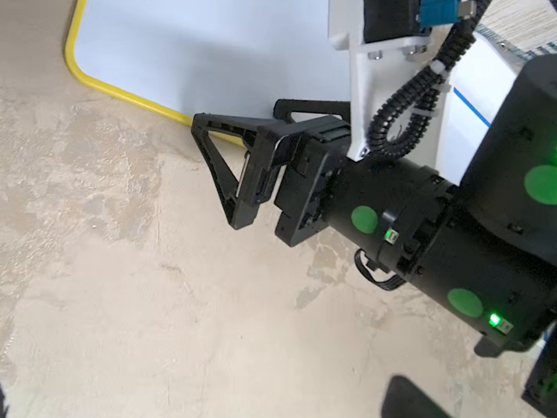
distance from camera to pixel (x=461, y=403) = 0.483m
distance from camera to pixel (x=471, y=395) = 0.496m
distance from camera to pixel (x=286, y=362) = 0.337m
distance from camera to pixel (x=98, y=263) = 0.245m
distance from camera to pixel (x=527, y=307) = 0.211m
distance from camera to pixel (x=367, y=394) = 0.393m
